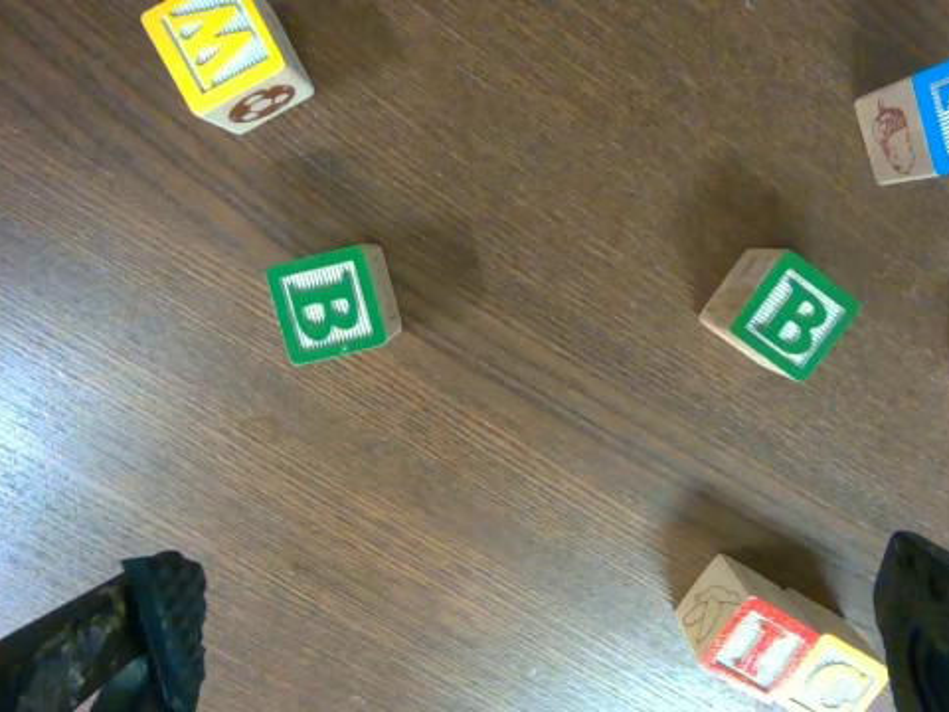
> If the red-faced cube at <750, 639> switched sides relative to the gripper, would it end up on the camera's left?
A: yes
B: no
A: yes
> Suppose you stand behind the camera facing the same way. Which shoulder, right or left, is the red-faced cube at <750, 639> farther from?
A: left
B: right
A: left
